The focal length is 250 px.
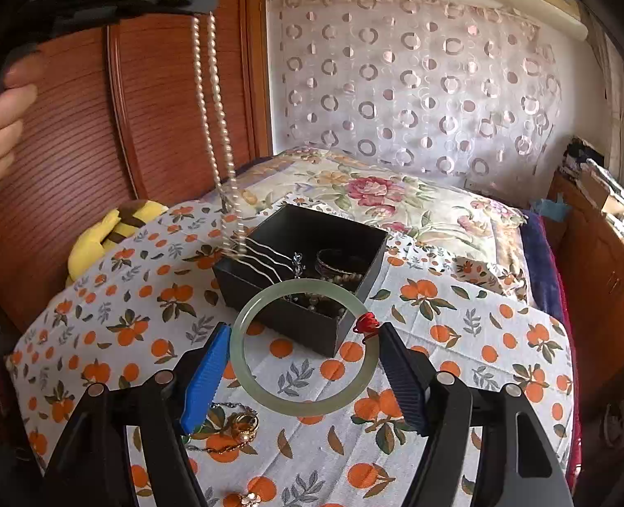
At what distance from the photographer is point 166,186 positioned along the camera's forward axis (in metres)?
0.883

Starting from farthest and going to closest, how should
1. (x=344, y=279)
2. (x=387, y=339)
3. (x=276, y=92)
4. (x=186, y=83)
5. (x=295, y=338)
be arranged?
(x=276, y=92)
(x=186, y=83)
(x=344, y=279)
(x=295, y=338)
(x=387, y=339)

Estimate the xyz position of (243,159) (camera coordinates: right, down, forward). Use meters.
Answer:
(-0.367, -0.510, 1.266)

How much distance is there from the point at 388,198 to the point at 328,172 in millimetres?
355

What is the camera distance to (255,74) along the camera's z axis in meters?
1.078

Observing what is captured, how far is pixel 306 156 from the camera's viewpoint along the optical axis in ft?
4.314

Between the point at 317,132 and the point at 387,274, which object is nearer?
the point at 387,274

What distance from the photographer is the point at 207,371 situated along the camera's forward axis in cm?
8.1

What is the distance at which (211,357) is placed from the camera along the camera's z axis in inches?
3.41

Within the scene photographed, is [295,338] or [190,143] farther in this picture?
[190,143]

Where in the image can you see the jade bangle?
(304,348)

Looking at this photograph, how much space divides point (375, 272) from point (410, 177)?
111.5 centimetres

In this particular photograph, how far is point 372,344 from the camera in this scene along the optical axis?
10.9 cm

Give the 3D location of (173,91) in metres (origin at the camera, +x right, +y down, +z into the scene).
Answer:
(-0.536, -0.648, 0.736)

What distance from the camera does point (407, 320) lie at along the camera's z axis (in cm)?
23.5

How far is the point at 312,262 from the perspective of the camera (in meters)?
0.307

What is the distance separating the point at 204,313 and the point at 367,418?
0.188m

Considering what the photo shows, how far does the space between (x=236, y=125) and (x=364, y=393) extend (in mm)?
1292
